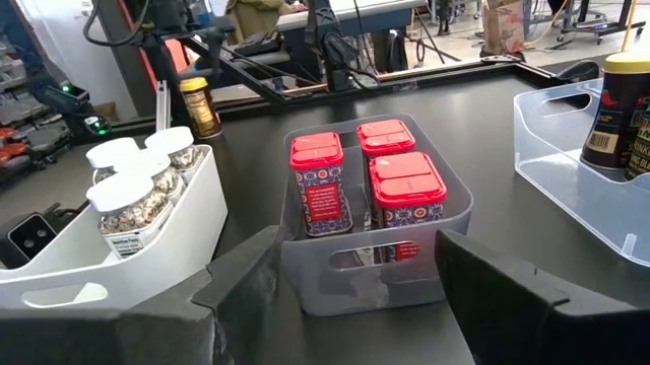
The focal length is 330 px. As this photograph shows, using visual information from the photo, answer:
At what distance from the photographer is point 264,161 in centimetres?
53.1

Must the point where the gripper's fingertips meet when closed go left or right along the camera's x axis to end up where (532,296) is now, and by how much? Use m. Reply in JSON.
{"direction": "right", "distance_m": 0.029}

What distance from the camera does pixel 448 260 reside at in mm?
98

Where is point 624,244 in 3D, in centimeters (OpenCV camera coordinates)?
(23.0, 4.6, 25.6)

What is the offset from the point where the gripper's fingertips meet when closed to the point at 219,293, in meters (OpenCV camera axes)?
(-0.032, 0.002, -0.046)

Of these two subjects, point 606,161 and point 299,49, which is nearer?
point 606,161

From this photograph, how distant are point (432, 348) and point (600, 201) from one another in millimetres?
184

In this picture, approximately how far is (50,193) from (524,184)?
28.43 inches

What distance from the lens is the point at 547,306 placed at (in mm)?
60

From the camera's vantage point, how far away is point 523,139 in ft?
1.153

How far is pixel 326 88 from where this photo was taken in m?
0.797

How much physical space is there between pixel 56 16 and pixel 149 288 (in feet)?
14.687

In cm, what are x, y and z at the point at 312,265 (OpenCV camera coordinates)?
(-1.2, 5.3, 22.1)

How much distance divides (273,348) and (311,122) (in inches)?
19.18

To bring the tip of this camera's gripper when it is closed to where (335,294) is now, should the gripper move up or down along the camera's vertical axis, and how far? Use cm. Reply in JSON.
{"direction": "down", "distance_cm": 6.1}

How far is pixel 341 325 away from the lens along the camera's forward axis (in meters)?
0.251

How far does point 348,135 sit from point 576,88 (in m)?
0.259

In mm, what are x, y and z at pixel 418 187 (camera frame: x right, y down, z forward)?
(63, 1, 232)

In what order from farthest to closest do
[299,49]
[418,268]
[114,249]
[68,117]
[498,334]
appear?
[299,49] → [68,117] → [114,249] → [418,268] → [498,334]

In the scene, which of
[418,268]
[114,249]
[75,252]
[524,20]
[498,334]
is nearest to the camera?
[498,334]

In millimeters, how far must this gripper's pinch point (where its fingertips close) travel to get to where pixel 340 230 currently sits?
231

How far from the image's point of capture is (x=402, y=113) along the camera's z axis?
0.625m

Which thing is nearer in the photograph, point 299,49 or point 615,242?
point 615,242

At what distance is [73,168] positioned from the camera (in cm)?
64.7

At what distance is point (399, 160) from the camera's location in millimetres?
266

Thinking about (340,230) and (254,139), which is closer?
(340,230)

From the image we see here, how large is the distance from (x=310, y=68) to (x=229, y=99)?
0.373 meters
